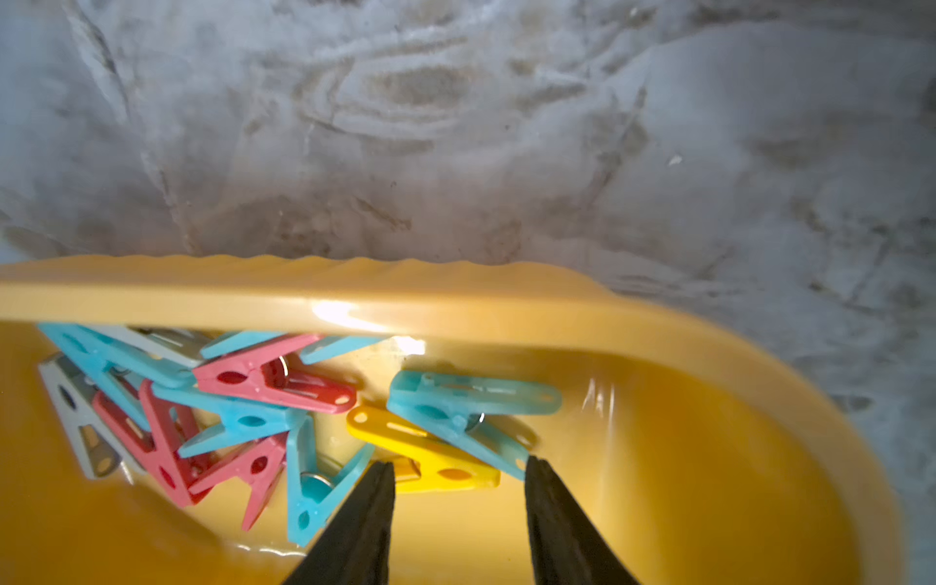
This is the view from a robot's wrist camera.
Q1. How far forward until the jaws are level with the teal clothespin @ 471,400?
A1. Still 1.8 cm.

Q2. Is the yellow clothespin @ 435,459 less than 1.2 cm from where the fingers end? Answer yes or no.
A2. no

